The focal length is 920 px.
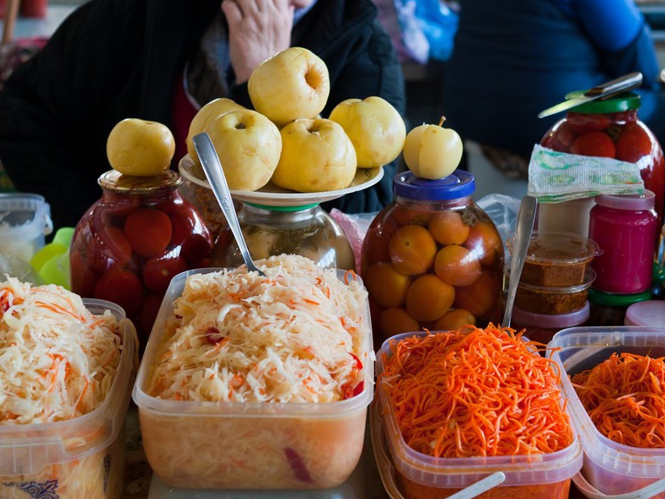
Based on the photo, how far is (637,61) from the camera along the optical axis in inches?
146

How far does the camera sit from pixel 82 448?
1.10 metres

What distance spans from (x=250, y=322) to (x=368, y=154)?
0.45m

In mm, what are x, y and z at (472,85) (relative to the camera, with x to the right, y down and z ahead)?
(595, -697, 3910)

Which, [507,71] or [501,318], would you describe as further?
[507,71]

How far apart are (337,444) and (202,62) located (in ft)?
5.52

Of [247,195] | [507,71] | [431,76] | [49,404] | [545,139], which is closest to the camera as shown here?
[49,404]

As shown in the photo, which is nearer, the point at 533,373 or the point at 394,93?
the point at 533,373

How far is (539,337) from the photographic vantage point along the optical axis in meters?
1.51

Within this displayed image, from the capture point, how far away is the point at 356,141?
149 cm

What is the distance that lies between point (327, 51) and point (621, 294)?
122cm

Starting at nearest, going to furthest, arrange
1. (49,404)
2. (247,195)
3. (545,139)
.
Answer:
1. (49,404)
2. (247,195)
3. (545,139)

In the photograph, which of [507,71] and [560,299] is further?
[507,71]

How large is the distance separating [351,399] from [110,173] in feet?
2.22

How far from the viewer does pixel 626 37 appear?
3667 mm

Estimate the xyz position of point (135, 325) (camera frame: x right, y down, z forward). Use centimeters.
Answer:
(-31, 12, 148)

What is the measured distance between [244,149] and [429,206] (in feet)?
1.00

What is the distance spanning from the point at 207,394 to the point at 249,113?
1.59ft

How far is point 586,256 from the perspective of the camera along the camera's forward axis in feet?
4.90

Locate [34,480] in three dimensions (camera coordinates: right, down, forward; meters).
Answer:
(-0.35, 0.27, 1.09)

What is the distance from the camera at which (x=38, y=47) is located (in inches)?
135

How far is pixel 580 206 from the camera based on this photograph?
1579mm

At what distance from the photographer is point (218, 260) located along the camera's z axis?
1492 mm
